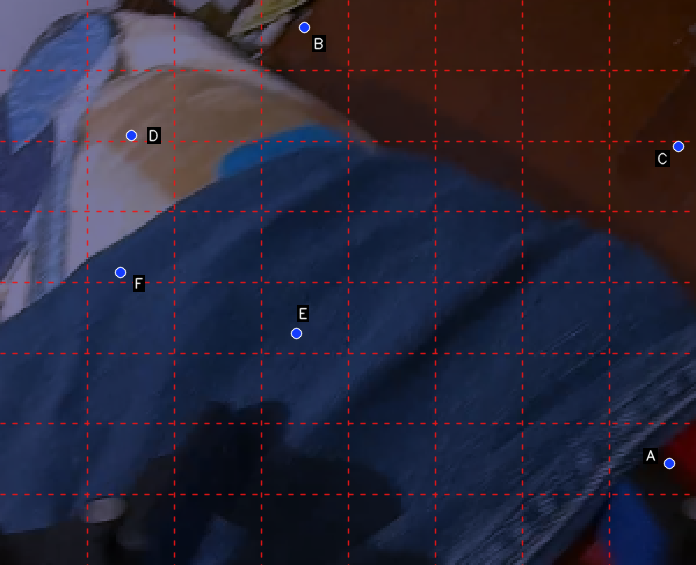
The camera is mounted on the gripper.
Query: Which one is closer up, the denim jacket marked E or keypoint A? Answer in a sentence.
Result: Comparing the denim jacket marked E and keypoint A, the smaller distance from the camera belongs to keypoint A.
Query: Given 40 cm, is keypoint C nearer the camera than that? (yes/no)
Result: No.
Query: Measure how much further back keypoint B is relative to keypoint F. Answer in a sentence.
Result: Taking keypoint F as the reference, keypoint B is farther away by 103.9 cm.
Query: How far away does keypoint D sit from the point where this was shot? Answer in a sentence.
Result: Keypoint D has a depth from the camera of 23.3 cm.
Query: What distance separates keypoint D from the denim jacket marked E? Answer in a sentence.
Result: The denim jacket marked E lies at a distance from keypoint D of about 17.8 cm.
